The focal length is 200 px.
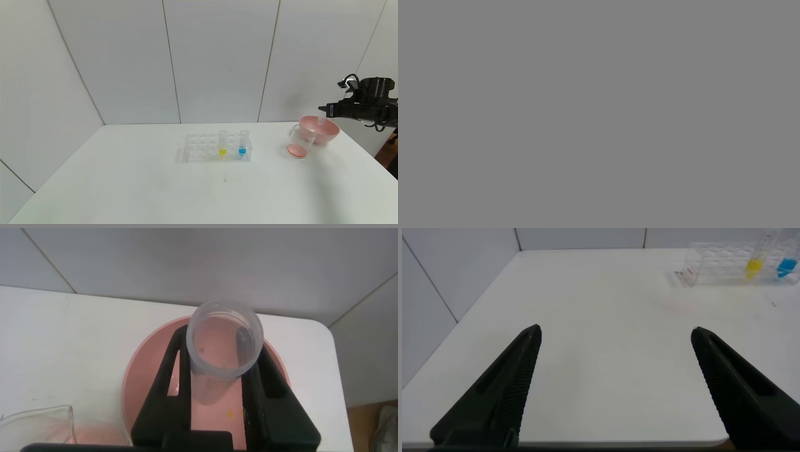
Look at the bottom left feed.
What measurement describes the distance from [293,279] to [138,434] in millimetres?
237

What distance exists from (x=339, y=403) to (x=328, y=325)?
12.2 centimetres

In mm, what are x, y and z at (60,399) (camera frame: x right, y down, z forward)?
(-166, 70, 243)

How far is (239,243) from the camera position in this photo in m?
0.201

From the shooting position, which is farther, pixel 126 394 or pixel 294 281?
pixel 294 281

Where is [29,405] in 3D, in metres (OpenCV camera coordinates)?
(-0.203, 0.076, 0.240)

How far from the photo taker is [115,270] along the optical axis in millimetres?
254

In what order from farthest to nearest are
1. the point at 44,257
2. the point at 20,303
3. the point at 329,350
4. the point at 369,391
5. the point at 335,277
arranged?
1. the point at 369,391
2. the point at 20,303
3. the point at 329,350
4. the point at 44,257
5. the point at 335,277

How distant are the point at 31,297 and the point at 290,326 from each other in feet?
1.285

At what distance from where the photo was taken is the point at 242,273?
0.236 meters

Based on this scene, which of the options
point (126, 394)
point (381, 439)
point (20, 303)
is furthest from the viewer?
point (381, 439)

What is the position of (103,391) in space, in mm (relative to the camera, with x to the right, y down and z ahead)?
(-116, 61, 248)

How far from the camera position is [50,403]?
9.48 inches

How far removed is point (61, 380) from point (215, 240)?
248mm

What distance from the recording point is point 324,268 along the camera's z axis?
21.5 centimetres

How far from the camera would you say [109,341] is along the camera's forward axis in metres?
0.276

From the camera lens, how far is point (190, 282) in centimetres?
26.0

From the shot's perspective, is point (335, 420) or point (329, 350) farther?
point (329, 350)

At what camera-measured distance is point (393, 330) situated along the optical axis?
29.8cm

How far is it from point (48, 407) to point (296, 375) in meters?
0.308

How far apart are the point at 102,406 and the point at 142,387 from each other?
0.262 feet

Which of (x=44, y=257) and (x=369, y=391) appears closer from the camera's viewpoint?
(x=44, y=257)

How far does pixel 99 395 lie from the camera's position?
24.6cm
